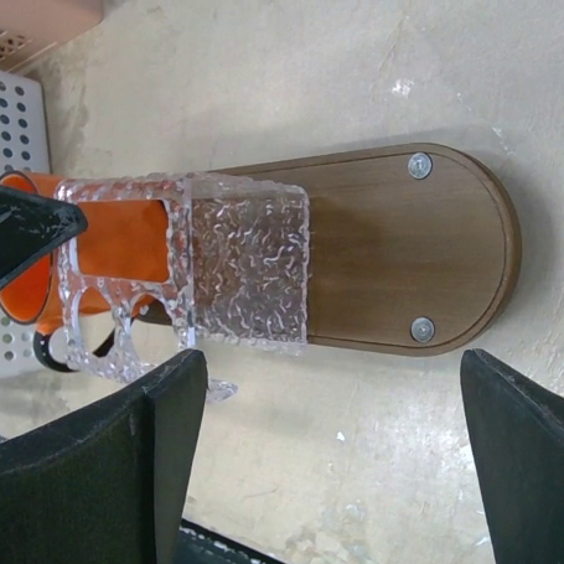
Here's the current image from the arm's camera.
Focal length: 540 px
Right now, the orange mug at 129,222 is 6.9 inches from the gripper tips.
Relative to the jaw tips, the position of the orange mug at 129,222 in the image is higher.
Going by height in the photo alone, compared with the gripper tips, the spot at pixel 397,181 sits higher.
